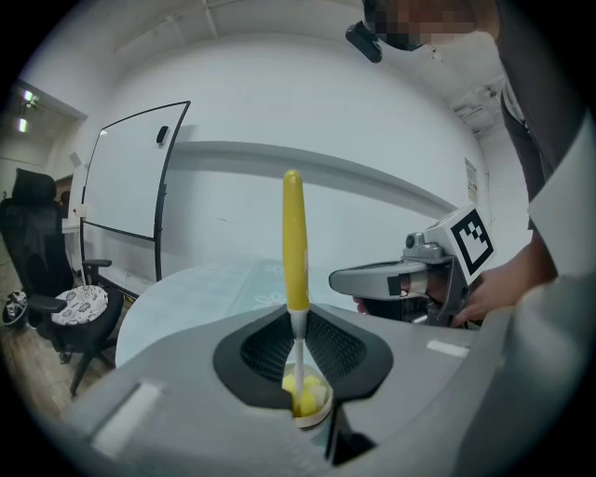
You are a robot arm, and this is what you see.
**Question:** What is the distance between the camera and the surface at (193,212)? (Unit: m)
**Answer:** ~0.918 meters.

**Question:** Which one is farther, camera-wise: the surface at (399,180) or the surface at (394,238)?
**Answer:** The surface at (394,238).

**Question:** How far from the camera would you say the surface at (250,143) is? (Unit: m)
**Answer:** ~0.784 meters.

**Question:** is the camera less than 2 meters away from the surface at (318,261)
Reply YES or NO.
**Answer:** YES.

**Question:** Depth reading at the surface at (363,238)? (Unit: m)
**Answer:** ~1.097 meters.

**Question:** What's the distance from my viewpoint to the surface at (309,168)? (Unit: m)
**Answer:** ~1.006 meters.

